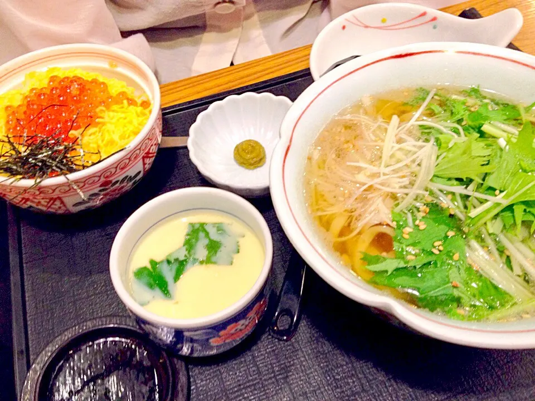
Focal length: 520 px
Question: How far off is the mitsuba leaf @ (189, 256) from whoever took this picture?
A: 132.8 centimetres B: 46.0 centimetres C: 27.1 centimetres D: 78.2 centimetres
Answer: C: 27.1 centimetres

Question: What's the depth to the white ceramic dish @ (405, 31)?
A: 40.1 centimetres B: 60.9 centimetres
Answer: A: 40.1 centimetres

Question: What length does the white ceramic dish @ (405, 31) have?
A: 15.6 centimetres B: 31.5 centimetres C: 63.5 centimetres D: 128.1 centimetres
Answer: A: 15.6 centimetres

